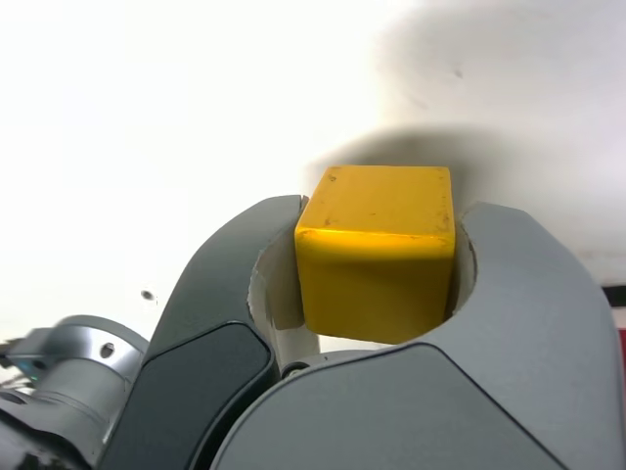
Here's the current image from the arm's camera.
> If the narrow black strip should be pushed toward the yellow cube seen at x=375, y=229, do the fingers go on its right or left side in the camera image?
right
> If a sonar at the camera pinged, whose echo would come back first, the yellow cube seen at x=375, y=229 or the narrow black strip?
the yellow cube
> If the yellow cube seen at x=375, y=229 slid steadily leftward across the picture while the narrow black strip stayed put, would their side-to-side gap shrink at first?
no
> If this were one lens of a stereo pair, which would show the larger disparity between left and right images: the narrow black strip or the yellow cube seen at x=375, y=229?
the yellow cube
